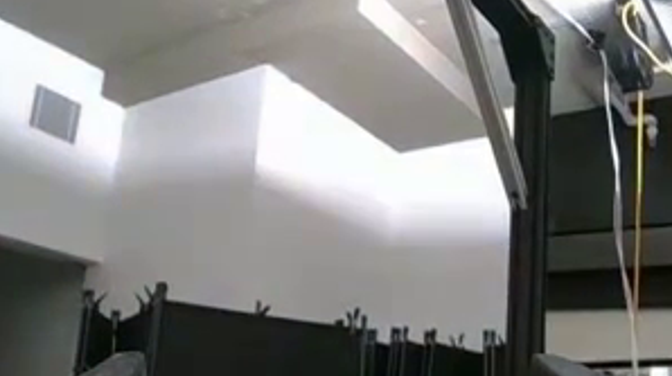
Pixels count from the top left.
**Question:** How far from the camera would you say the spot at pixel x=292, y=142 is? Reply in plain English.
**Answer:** From the lens, the spot at pixel x=292, y=142 is about 3.43 metres away.

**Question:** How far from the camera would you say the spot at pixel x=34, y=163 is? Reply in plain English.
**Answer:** From the lens, the spot at pixel x=34, y=163 is about 3.45 metres away.

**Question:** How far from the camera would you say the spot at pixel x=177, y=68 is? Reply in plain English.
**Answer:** From the lens, the spot at pixel x=177, y=68 is about 3.63 metres away.

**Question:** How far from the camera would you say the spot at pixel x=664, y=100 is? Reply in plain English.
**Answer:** From the lens, the spot at pixel x=664, y=100 is about 3.91 metres away.

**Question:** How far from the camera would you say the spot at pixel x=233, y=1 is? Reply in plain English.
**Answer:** From the lens, the spot at pixel x=233, y=1 is about 3.38 metres away.

